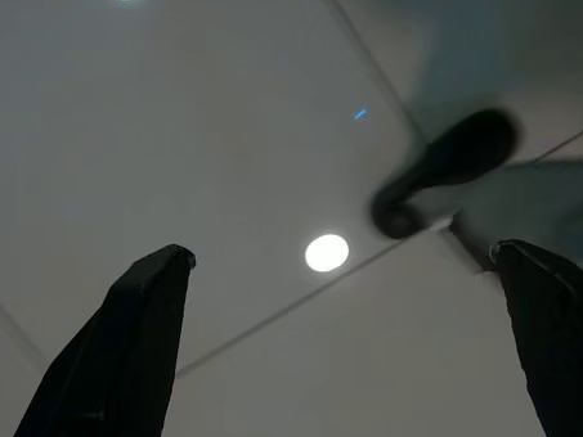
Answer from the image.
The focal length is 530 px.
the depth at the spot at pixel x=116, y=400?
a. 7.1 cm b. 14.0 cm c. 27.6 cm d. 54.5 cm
a
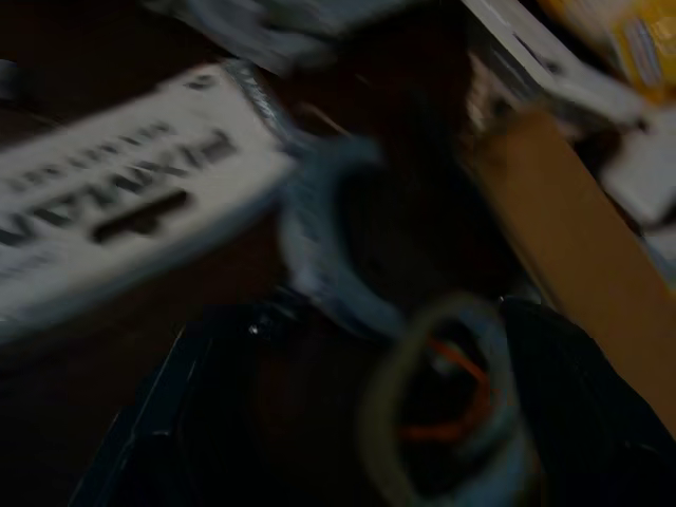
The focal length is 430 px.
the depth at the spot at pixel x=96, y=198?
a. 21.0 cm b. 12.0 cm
b
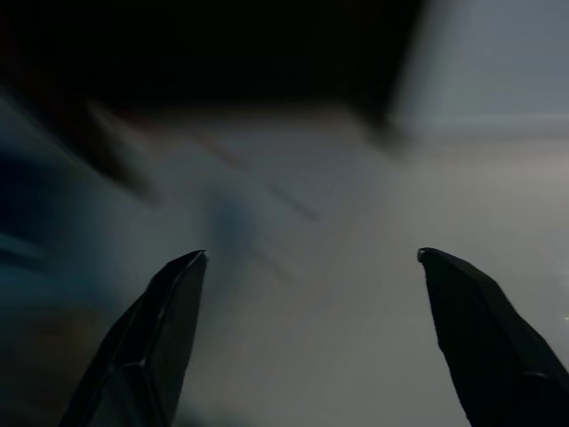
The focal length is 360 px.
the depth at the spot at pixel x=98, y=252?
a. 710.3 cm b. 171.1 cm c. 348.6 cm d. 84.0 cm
d
